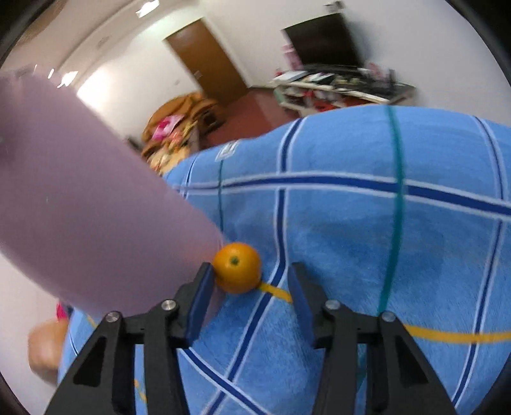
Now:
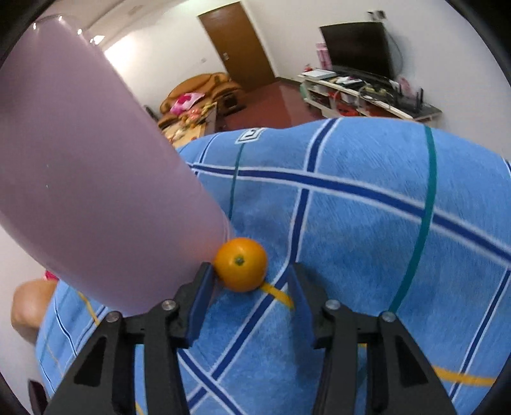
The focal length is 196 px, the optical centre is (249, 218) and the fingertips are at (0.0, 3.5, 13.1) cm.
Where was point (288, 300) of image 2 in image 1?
[285, 295]
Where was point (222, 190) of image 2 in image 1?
[210, 207]
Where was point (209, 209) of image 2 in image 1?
[201, 224]
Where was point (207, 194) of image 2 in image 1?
[197, 212]
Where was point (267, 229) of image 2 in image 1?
[256, 233]
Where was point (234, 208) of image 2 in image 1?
[224, 220]
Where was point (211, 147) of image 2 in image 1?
[196, 166]
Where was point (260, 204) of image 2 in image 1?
[245, 212]
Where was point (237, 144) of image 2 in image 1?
[217, 162]
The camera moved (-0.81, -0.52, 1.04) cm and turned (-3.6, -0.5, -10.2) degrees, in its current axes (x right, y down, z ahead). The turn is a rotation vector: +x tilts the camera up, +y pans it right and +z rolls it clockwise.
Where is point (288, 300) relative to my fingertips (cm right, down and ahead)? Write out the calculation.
Match in image 1: (285, 295)
Lens distortion: too large to triangulate
Depth by eye ≈ 11.3 cm
Right of the camera ≈ 2.4 cm
Down from the camera ≈ 5.1 cm
From the fingertips = (right, down, depth) - fingertips = (2.4, 5.1, 11.3) - (0.0, 3.5, 13.1) = (2.4, 1.6, -1.8) cm
Between the fingers? maybe
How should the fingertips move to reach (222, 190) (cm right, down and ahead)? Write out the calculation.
Match in image 1: (210, 207)
Lens distortion: small
Corrected for the turn = (210, 207) rotated by (3.6, 0.5, 10.2) degrees = (215, 188)
Shift in x = 215 - 222 = -7 px, too small to triangulate
Depth by eye ≈ 19.2 cm
Right of the camera ≈ -2.8 cm
Down from the camera ≈ -2.8 cm
From the fingertips = (right, down, depth) - fingertips = (-2.8, -2.8, 19.2) - (0.0, 3.5, 13.1) = (-2.8, -6.3, 6.1) cm
Between the fingers? no
